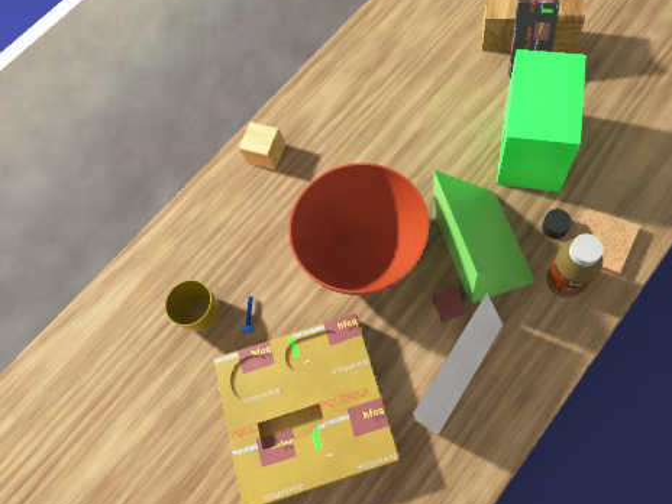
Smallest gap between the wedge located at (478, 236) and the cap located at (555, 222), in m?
0.034 meters.
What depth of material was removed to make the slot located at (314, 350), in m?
0.004 meters.
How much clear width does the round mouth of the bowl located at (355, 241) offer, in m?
0.149 meters.
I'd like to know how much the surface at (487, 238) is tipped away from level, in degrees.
54°.
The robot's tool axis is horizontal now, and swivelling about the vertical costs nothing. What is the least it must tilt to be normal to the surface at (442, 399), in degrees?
20°.
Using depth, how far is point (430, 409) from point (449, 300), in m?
0.123 meters.
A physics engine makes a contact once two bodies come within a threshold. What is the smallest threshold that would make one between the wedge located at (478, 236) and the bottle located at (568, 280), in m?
0.013 meters.
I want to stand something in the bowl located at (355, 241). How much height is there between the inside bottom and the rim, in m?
0.080 meters.
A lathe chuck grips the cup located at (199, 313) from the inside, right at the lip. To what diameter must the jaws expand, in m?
0.051 meters.
